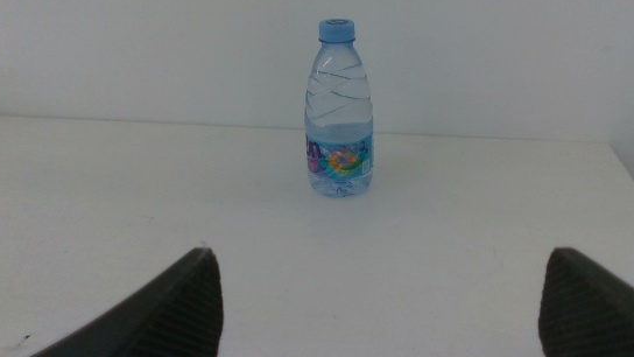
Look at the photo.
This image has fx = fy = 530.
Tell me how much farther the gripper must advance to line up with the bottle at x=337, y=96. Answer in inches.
13.7 in
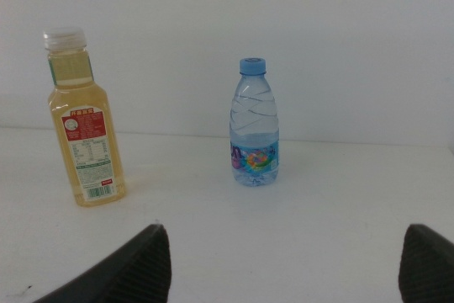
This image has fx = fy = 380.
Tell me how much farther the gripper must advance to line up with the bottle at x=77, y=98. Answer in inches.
11.9 in
